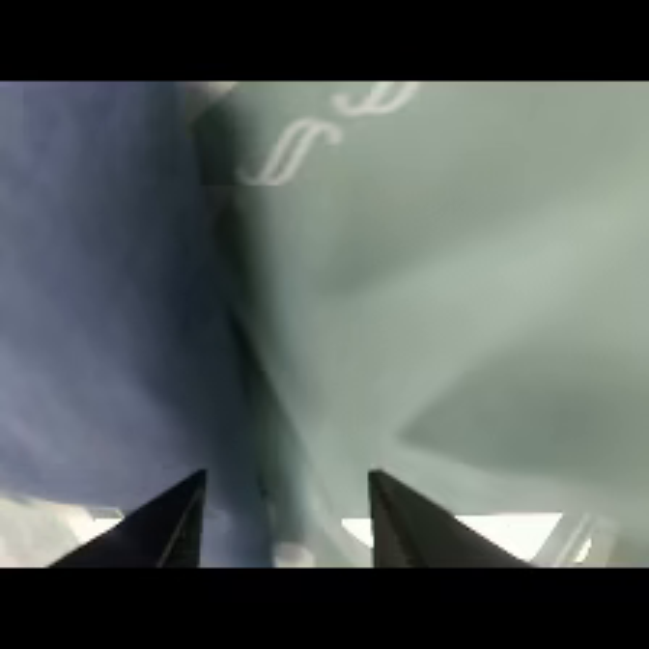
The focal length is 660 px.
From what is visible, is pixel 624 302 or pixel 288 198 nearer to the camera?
pixel 624 302

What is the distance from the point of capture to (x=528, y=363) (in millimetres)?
143

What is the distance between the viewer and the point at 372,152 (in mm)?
146

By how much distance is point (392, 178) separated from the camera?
145 mm

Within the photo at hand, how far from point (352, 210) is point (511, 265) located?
40 mm

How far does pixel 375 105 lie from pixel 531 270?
48mm

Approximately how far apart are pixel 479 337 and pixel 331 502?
0.086 m

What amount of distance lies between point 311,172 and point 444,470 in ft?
0.273

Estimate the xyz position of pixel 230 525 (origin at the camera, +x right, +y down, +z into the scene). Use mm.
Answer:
(-18, 59, 237)

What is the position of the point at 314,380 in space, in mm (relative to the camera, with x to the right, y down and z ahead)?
(9, 6, 191)

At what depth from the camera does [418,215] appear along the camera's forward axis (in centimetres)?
14.5

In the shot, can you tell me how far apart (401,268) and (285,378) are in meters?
0.058

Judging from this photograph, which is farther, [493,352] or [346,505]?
[346,505]

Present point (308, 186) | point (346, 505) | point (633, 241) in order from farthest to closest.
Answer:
point (346, 505) > point (308, 186) > point (633, 241)

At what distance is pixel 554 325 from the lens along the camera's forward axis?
135 mm

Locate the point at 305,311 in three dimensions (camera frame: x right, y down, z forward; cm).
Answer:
(0.7, -1.3, 18.1)

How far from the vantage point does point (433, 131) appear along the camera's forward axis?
0.441 ft

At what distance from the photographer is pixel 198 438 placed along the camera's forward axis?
219mm

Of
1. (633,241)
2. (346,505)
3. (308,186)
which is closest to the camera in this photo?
(633,241)

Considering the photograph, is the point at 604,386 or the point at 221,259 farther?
the point at 221,259

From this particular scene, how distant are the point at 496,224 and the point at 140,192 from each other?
3.90 inches

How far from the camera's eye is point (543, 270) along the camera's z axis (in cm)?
13.2

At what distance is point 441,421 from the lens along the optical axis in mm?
167
